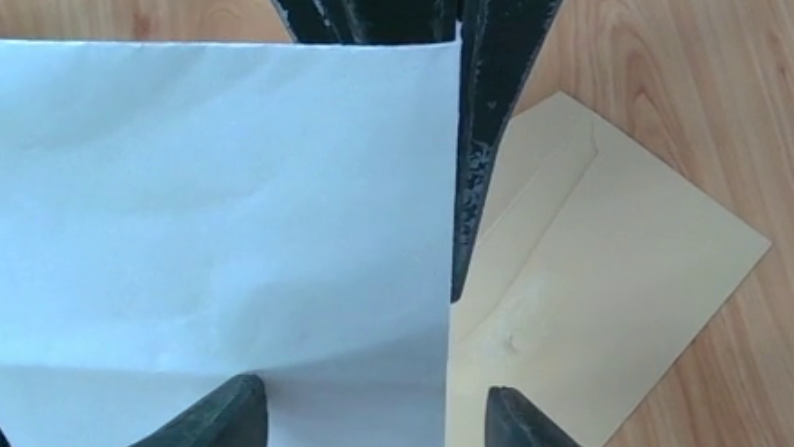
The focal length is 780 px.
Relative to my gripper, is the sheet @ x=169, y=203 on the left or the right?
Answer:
left
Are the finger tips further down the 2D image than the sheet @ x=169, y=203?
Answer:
yes
